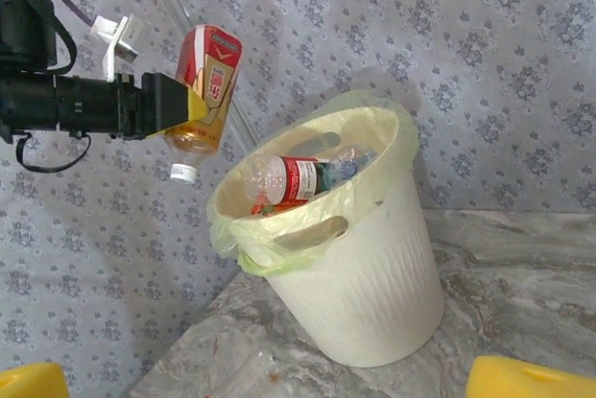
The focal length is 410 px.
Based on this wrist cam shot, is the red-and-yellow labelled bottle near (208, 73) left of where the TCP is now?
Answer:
yes
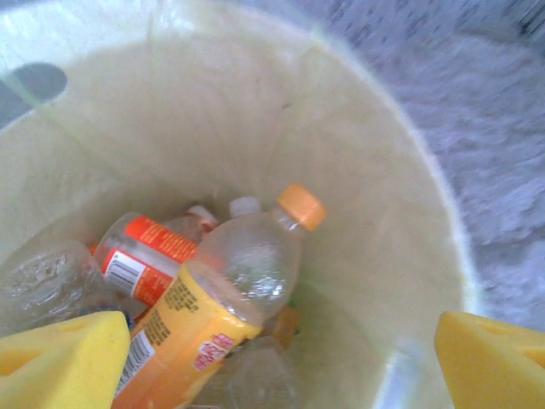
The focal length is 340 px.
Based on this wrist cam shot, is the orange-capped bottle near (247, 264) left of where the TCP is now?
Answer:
yes
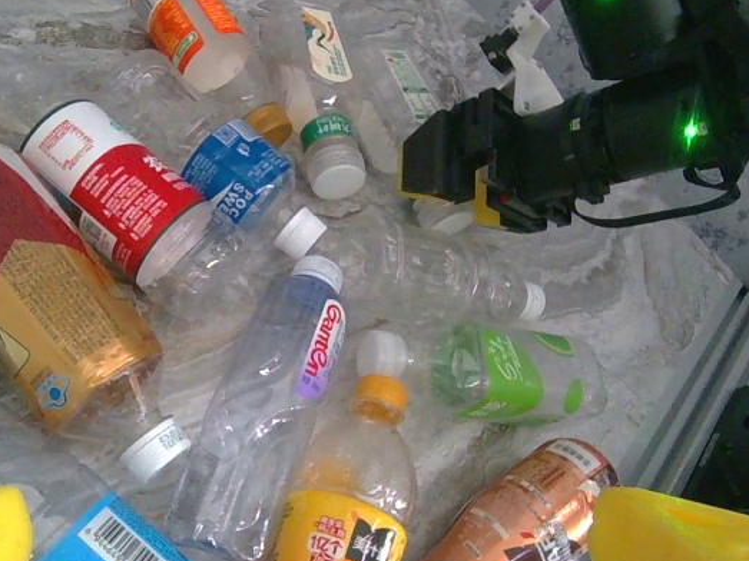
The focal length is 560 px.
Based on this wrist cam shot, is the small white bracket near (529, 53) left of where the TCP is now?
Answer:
no
